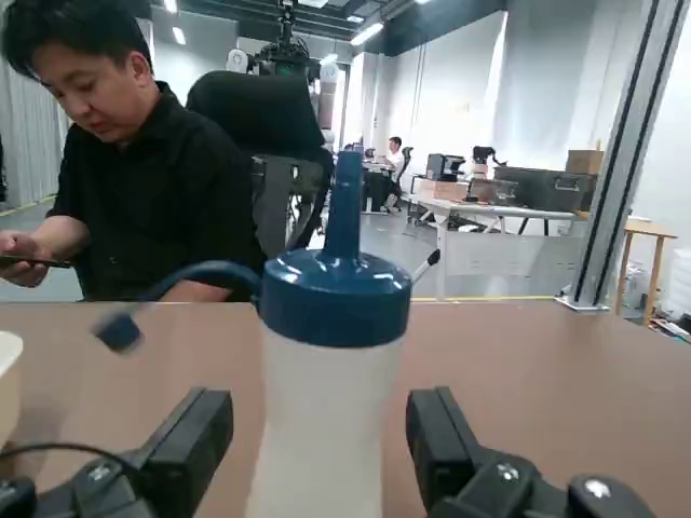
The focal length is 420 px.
Find the depth of the black shirt at <141, 194>. Measure in centimeters. Leave out the unit. Answer: 76
What is the depth value of pixel <531, 89> (centimeters)? Leave out the unit. Answer: 470
Depth of pixel <194, 163> minus depth of pixel <45, 465> (centimeters)? Leave out the unit. Answer: 50
Judging from the image, how far is the black shirt at <141, 194> from pixel <207, 221> (centimeters)? Leave out the unit. Answer: 13
how much deeper in the frame is pixel <496, 41> than pixel <138, 38>
Measure in centimeters. Leave out the unit. Answer: 432
What distance separates pixel <134, 158> from the camera (centimeters)? Leave out the unit. Answer: 75
Report the depth value at pixel <207, 221>. Measure in centimeters. Leave out the unit. Answer: 77
So how far is pixel <194, 163> from pixel <531, 89> (centimeters)? Leave out the unit. Answer: 493
